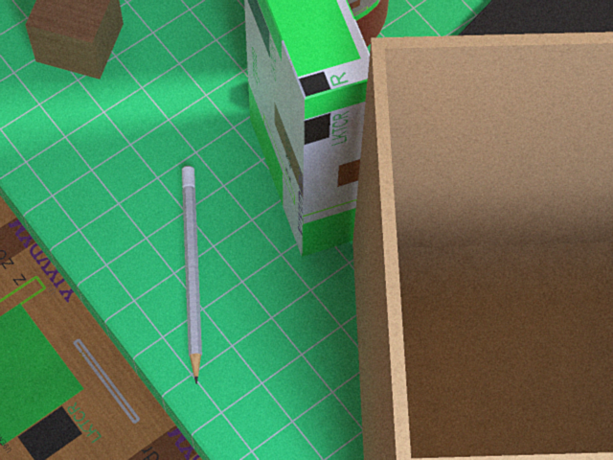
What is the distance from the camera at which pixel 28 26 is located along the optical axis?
904 mm

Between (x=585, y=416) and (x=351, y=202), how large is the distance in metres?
0.173

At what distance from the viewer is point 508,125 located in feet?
2.489

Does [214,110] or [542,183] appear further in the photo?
[214,110]

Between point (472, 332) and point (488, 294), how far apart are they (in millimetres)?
25

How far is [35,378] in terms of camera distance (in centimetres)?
182.8

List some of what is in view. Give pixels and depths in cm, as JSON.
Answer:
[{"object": "cube", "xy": [75, 34], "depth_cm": 90.1}]

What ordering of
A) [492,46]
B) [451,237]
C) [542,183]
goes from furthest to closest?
[451,237], [542,183], [492,46]

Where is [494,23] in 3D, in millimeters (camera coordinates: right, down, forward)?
(115, -126, 946)

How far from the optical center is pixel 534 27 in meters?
0.945

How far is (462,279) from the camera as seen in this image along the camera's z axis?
88.0 cm

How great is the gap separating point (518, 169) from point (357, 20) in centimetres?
16.2

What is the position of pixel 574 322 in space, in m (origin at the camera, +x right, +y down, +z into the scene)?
(0.150, 0.052, 0.869)

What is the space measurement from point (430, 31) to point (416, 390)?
0.768ft

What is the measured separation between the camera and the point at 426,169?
2.620 feet

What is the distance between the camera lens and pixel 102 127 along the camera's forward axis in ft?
3.024

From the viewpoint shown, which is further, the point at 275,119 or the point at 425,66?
the point at 275,119

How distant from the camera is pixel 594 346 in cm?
86.3
